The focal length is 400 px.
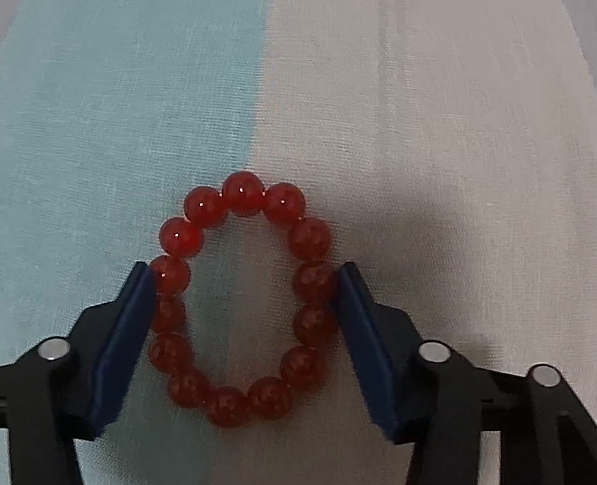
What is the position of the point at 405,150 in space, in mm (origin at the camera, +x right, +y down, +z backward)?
(37, -30, -131)

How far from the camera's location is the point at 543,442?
57 millimetres

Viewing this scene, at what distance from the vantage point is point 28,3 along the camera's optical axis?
0.154 m

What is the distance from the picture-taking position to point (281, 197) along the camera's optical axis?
123 millimetres

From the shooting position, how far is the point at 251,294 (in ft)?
0.413

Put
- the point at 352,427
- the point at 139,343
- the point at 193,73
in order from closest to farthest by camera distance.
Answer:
the point at 139,343 < the point at 352,427 < the point at 193,73

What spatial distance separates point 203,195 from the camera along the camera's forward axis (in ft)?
0.402

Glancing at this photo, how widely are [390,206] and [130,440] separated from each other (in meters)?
0.120

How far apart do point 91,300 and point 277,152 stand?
0.275 ft

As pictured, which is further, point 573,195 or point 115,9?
point 115,9

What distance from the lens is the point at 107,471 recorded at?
0.119m

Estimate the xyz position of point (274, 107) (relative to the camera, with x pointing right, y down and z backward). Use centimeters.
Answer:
(-0.8, -4.8, -13.6)

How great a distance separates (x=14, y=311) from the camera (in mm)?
128

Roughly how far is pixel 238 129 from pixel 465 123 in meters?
0.082

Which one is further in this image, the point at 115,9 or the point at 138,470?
the point at 115,9

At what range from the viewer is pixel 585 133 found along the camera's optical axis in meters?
0.127

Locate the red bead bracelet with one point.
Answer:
[241,297]

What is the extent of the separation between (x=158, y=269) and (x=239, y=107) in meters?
0.064
